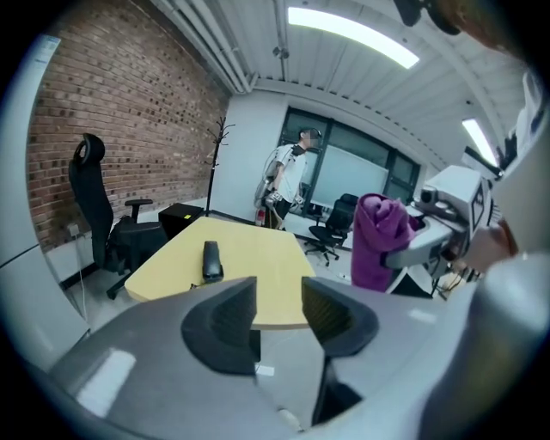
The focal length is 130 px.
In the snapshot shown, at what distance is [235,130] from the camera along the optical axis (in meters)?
2.156

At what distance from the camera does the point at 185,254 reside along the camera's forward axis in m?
0.385

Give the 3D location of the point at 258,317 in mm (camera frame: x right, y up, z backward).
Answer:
(-43, -241, -256)

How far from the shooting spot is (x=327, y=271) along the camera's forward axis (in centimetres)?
170.9

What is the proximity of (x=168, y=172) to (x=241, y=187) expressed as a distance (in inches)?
52.10

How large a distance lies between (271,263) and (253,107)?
8.954 feet

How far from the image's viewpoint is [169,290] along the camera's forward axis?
0.791 feet

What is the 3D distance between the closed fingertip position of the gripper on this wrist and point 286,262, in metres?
0.429

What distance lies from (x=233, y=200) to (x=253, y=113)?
68.80 inches

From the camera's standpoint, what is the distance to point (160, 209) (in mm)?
1369

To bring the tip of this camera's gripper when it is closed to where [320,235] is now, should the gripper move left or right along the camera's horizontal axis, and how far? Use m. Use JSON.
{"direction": "right", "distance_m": 0.637}

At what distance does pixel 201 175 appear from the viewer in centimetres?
207.9

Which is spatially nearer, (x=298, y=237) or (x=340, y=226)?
(x=340, y=226)

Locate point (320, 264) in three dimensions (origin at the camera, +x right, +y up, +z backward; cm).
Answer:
(67.3, -74.4, -183.8)

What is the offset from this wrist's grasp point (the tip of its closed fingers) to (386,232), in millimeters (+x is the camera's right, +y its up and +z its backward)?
(98, 37, 7)

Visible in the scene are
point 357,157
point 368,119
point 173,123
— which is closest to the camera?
point 173,123

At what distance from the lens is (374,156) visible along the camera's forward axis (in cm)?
227.8

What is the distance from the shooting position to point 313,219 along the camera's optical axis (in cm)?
274.6

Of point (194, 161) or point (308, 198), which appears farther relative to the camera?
point (308, 198)

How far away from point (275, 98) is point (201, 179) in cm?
204.1

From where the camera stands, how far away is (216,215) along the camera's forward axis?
8.536 feet

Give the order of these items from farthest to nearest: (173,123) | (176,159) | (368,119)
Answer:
(368,119)
(176,159)
(173,123)

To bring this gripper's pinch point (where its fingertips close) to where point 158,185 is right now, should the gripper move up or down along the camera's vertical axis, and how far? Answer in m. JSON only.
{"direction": "up", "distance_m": 0.425}

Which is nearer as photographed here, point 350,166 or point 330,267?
point 330,267

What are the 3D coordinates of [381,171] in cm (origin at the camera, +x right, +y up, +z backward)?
(232.6, 97.1, -231.6)

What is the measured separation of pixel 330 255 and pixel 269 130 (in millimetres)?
2544

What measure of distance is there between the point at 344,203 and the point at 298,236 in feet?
3.597
